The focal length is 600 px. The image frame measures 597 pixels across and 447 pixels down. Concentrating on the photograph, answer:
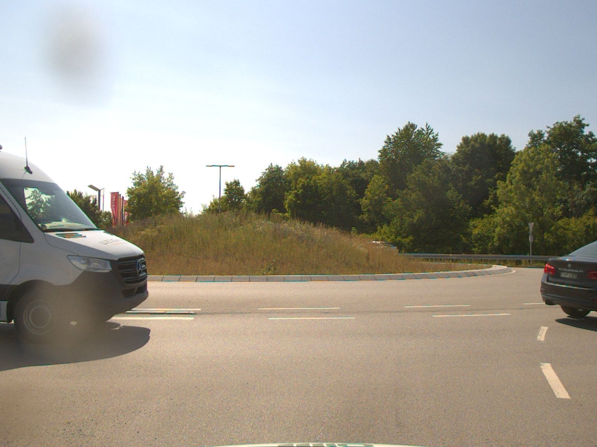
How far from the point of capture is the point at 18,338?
25.5 feet

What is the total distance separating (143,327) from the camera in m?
9.09

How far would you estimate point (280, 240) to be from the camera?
2511 centimetres

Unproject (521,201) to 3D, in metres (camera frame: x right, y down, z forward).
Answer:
(16.75, -1.56, 45.48)

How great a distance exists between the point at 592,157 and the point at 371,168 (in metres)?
24.8

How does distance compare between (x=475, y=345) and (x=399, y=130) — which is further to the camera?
(x=399, y=130)

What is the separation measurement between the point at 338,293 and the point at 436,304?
8.87ft

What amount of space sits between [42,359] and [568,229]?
47.2m

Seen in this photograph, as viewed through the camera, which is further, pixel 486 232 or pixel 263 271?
pixel 486 232

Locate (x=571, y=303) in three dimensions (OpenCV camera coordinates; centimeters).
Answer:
(432, 122, 960)

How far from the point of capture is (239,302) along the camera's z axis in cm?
1240

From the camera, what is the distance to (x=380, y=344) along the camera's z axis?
801 cm

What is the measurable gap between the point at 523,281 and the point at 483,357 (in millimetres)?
12216

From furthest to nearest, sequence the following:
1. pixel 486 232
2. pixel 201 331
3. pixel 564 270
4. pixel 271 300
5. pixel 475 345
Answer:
1. pixel 486 232
2. pixel 271 300
3. pixel 564 270
4. pixel 201 331
5. pixel 475 345

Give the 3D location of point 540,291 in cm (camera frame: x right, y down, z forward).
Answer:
(407, 110, 1019)

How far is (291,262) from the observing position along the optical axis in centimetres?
2344

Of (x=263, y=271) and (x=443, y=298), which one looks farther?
(x=263, y=271)

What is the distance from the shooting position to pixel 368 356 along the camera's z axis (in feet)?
23.4

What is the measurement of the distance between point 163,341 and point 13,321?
1930mm

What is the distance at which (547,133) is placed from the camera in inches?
2577

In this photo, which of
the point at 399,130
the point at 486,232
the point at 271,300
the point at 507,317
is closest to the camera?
the point at 507,317

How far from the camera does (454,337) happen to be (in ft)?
27.9

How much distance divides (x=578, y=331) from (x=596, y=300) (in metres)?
0.58
